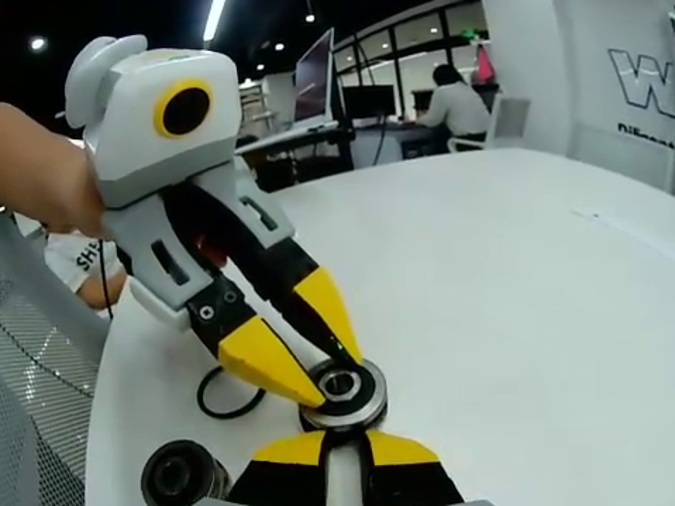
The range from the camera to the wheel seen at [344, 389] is 0.122 m.
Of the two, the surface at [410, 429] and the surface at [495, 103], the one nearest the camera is the surface at [410, 429].
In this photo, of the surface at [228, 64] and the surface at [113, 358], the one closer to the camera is the surface at [228, 64].
